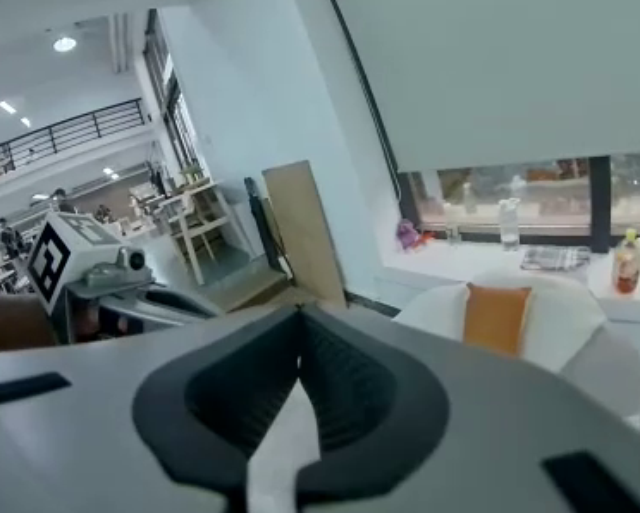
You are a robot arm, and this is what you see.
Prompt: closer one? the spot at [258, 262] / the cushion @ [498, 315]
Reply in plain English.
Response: Looking at the spot at [258, 262] and the cushion @ [498, 315], the camera sits closer to the cushion @ [498, 315].

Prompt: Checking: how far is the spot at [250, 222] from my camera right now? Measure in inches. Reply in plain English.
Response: Looking through the camera, the spot at [250, 222] is about 87.5 inches away.

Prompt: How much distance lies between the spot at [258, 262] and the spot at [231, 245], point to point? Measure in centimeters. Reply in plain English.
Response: The segment joining the spot at [258, 262] and the spot at [231, 245] has a length of 74.3 centimeters.

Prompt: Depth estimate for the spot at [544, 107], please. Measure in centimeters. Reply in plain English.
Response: The depth of the spot at [544, 107] is 63.2 centimeters.

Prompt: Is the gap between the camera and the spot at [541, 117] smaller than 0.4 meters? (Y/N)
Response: N

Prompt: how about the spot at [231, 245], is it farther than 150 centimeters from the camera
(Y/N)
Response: Y

